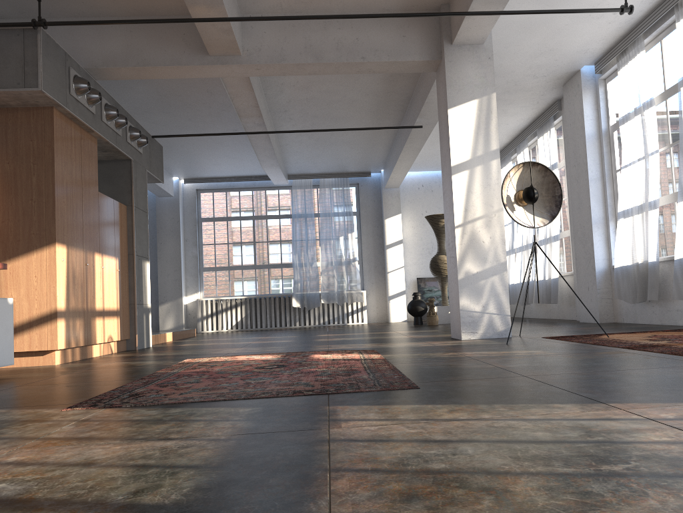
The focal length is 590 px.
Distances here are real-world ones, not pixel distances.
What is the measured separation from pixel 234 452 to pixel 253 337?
28.4 ft

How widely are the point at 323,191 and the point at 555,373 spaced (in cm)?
1259

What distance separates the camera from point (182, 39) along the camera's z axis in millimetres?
6947

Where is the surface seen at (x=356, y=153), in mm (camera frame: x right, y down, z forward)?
(-236, -2671, 13605)

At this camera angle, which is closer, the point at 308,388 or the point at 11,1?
the point at 308,388

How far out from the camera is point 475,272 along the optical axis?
682 cm

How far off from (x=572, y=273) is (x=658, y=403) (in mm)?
8753

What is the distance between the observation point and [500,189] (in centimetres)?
691

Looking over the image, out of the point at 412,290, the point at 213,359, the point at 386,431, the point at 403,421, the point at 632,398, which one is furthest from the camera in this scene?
the point at 412,290

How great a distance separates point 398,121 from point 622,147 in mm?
4344

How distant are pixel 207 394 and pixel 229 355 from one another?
124 inches

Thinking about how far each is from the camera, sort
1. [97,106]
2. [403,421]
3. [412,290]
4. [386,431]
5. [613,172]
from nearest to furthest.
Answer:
[386,431] < [403,421] < [97,106] < [613,172] < [412,290]

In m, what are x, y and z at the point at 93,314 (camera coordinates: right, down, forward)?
(-3.26, 0.53, 7.05)

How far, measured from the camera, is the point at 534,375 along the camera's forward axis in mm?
3351

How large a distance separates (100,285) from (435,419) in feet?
20.4

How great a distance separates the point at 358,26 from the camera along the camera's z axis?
7.10m

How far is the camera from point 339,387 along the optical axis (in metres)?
3.22

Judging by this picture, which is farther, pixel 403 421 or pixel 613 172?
pixel 613 172

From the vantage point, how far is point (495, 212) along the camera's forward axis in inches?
271

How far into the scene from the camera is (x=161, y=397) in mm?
3170

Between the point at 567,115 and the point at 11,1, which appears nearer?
the point at 11,1

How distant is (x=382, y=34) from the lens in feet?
23.3

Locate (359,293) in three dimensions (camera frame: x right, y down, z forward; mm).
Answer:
(-187, 603, 14776)
